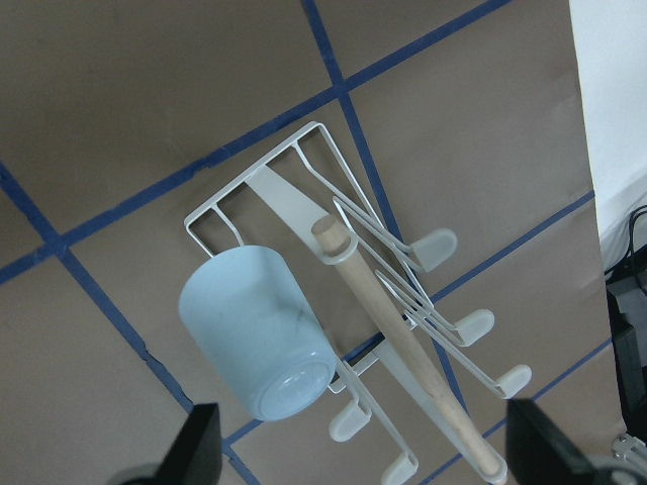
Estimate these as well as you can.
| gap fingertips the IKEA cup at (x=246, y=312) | 3.6 inches |
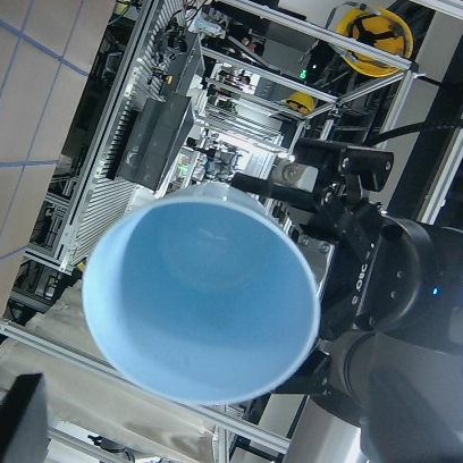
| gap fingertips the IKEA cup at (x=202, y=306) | 4.7 inches |
